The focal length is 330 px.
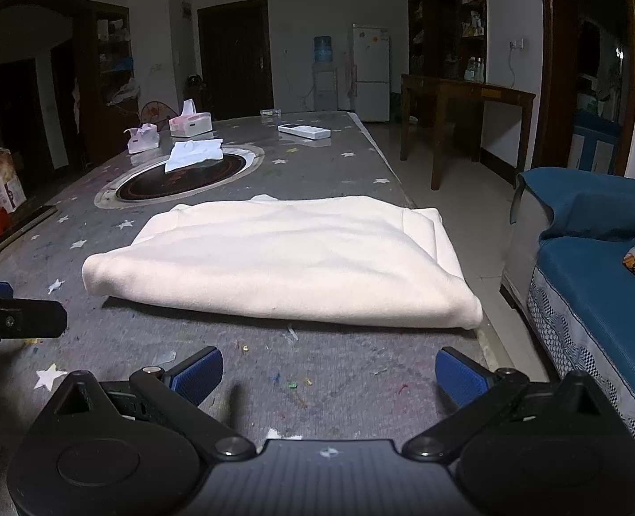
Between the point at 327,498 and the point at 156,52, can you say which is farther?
the point at 156,52

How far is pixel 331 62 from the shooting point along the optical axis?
4186 mm

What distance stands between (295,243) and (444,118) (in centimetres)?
207.6

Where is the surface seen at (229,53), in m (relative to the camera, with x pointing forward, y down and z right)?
(4.106, -3.045, -1.326)

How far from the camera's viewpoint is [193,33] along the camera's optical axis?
382.2 cm

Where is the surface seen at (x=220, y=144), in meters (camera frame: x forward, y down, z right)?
(0.652, -0.241, -0.207)

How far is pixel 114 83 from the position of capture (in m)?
3.05

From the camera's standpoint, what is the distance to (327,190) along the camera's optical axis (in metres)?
0.40

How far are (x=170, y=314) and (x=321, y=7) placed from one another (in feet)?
16.77

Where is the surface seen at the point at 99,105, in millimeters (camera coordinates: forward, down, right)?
(2871, -1762, -2497)

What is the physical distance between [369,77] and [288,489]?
4732mm

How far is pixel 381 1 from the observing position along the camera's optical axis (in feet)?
12.08

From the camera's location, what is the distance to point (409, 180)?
7.802ft

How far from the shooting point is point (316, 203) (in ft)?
1.00

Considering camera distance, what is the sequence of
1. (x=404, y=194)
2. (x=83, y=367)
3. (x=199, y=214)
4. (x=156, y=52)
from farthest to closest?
(x=156, y=52), (x=404, y=194), (x=199, y=214), (x=83, y=367)

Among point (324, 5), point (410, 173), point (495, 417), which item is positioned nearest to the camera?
point (495, 417)

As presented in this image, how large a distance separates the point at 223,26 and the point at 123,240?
5068mm

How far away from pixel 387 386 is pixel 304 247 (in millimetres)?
117

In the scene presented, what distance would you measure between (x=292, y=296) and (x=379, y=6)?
17.081 feet

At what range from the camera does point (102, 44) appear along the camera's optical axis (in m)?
2.59

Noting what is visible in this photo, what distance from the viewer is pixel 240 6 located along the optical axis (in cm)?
371.9

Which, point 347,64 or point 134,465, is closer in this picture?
point 134,465

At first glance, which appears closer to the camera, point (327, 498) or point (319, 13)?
point (327, 498)
